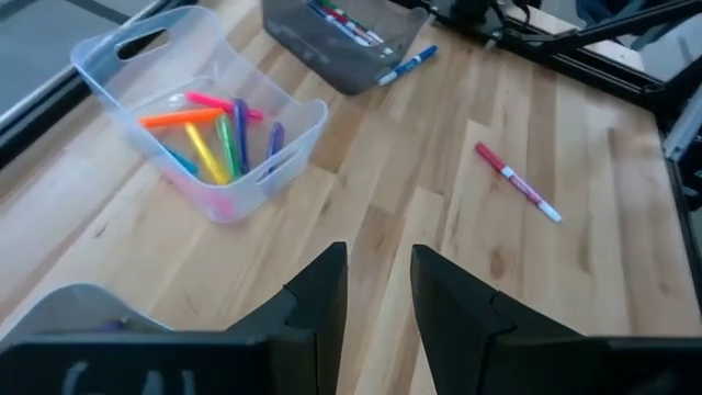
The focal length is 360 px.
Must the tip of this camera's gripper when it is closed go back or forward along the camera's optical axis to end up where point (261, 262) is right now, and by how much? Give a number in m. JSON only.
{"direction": "forward", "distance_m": 0.215}

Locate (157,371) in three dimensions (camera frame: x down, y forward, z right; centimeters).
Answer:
(1.7, 3.5, -1.9)

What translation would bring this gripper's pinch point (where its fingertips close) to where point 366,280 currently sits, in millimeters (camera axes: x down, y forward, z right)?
(56, 229, 3)

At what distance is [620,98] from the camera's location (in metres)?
0.604

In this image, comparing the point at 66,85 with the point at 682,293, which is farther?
the point at 682,293

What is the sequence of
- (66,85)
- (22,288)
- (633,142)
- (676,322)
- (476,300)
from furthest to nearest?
(633,142), (676,322), (66,85), (22,288), (476,300)

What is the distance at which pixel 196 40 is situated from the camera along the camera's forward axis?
422 millimetres

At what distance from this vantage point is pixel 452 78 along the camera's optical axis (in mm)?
528

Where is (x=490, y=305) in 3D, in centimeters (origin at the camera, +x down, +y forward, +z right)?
(2.0, 6.8, 2.6)

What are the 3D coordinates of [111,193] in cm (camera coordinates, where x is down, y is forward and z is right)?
(-0.7, 32.6, -22.4)

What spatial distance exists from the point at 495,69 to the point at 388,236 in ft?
1.204

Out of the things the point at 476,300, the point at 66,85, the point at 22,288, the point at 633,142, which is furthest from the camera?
the point at 633,142

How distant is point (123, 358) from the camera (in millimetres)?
34

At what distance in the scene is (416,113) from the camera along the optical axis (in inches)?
18.56

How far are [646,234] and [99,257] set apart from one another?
0.612 m

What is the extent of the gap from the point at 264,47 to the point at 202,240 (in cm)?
28.2

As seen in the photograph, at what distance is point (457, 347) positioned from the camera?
7.3cm

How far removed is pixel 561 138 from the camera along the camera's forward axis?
0.513 m

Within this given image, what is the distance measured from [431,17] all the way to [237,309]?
1.802ft

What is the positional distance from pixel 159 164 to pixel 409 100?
0.315m

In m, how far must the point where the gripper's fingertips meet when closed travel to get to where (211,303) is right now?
0.238

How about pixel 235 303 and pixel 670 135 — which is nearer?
pixel 235 303

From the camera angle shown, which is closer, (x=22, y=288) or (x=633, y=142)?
(x=22, y=288)

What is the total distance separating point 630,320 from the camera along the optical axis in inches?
15.00

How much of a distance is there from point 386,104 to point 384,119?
2.6cm

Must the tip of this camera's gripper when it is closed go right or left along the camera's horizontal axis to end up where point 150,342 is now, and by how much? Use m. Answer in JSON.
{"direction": "left", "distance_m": 0.030}

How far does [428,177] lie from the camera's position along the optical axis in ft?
1.379
